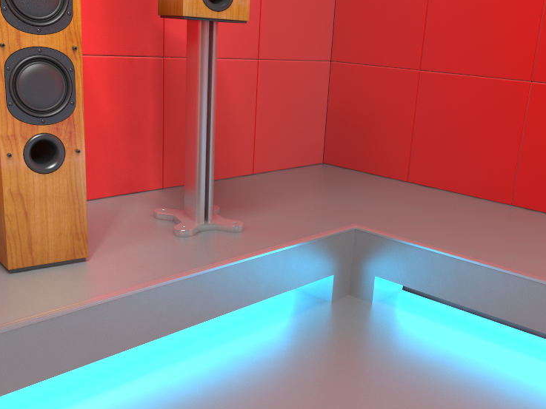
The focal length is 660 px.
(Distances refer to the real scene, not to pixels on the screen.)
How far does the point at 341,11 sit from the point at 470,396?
202 centimetres

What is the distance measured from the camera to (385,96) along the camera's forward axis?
3.01 metres

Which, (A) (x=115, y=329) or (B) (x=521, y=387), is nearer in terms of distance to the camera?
(A) (x=115, y=329)

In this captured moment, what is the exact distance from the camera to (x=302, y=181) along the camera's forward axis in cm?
288

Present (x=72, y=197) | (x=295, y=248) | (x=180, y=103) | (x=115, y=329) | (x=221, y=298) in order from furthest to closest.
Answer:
(x=180, y=103) → (x=295, y=248) → (x=221, y=298) → (x=72, y=197) → (x=115, y=329)

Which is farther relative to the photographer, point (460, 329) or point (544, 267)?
point (460, 329)

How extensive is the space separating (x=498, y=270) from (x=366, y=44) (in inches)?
58.9

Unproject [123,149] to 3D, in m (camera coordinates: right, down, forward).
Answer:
(-0.54, -0.20, 2.43)

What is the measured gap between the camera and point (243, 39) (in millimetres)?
2749

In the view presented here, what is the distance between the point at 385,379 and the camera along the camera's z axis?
1724 millimetres

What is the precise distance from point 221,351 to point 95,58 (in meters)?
1.11

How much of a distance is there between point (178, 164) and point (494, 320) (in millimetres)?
1332

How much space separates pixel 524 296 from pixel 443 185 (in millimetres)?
1079

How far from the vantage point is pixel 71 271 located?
1696mm

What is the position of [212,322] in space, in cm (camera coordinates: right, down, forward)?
(-18, 36, 202)

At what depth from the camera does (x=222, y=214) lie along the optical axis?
7.54 feet

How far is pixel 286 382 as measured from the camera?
5.55 ft

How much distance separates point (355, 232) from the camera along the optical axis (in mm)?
2234

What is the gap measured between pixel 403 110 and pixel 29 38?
1.81 metres

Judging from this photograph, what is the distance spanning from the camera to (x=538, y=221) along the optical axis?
8.01ft

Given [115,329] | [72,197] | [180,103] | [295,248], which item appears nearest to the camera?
[115,329]

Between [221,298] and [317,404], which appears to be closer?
[317,404]

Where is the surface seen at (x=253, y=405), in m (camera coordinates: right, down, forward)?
(-0.05, 0.49, 1.57)
